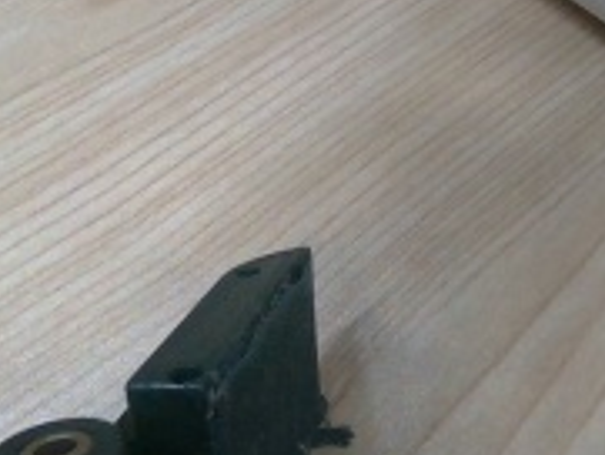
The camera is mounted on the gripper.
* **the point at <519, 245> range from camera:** 112mm
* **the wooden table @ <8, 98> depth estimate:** 145mm
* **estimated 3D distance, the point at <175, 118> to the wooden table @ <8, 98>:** 31mm
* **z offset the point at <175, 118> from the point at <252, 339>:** 61mm
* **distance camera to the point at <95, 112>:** 140mm
